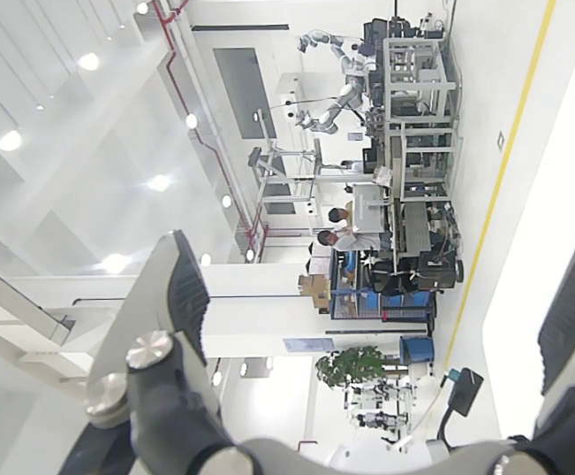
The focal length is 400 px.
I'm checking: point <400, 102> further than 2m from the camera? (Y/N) Y.
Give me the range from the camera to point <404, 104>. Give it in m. Around 4.11m.
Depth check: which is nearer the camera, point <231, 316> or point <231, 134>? Point <231, 316> is the nearer one.
